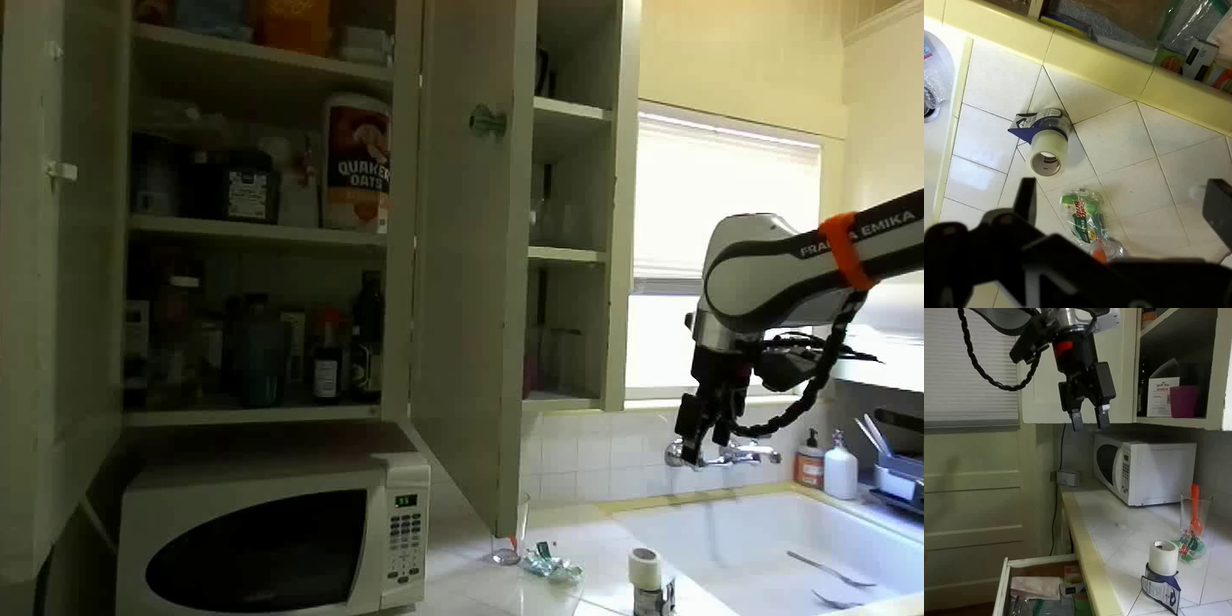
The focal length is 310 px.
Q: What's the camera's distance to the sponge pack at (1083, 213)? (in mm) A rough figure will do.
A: 579
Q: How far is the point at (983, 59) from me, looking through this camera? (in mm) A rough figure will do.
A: 478
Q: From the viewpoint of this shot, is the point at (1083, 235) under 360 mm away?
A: nope
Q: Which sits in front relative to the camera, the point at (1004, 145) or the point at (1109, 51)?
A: point at (1109, 51)
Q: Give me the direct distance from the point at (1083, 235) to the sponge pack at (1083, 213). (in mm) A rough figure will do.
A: 50
